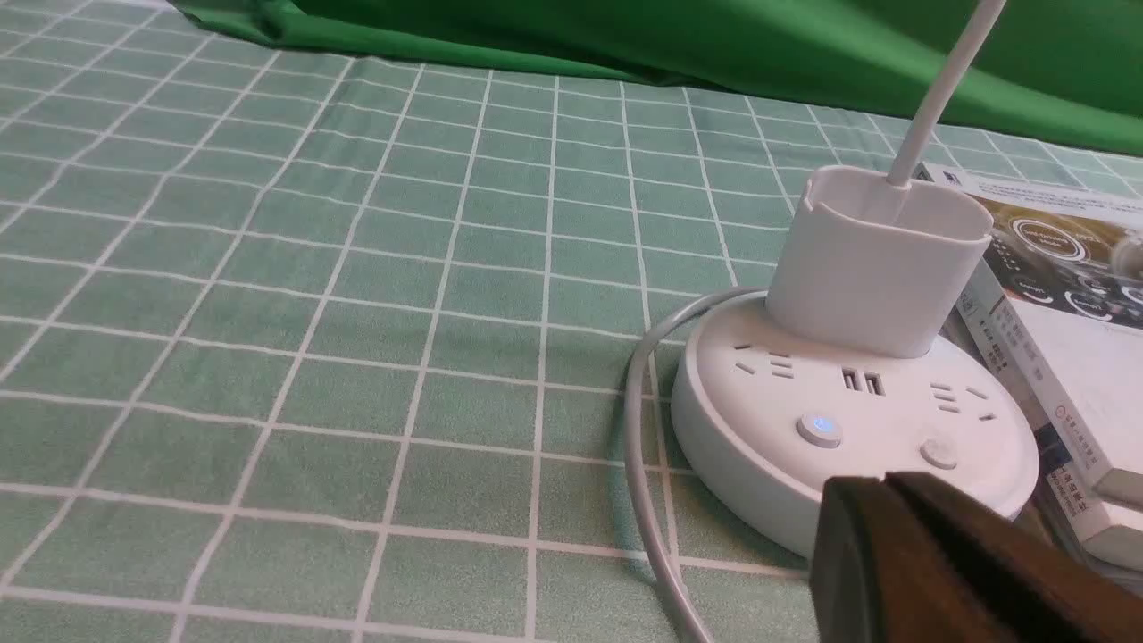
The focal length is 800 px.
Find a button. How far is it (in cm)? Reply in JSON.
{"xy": [819, 430], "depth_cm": 28.3}
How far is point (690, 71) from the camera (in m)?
0.621
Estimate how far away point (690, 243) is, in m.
0.448
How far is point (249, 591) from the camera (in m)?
0.247
